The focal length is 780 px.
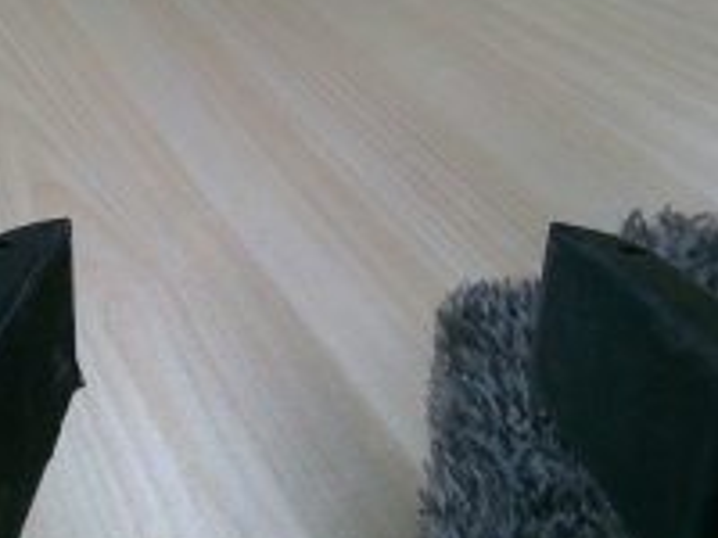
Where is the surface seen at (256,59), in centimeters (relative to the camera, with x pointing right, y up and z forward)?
(-3.0, 6.1, 22.1)

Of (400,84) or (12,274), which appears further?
(400,84)

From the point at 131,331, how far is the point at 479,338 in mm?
88

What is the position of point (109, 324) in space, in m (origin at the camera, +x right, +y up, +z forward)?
(-0.061, -0.014, 0.185)

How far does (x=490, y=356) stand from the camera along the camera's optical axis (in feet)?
0.44

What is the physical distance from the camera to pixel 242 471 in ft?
0.53

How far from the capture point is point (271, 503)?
0.513 feet

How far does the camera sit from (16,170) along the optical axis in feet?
0.72

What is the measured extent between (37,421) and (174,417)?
0.09 m

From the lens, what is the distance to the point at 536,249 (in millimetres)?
172

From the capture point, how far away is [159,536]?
0.516 ft

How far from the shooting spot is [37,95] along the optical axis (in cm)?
23.6

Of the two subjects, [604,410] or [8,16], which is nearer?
[604,410]

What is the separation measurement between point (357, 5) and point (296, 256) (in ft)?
0.27

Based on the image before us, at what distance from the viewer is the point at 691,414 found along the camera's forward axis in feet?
0.25

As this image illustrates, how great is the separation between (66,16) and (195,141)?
3.49 inches

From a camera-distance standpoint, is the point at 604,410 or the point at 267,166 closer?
the point at 604,410
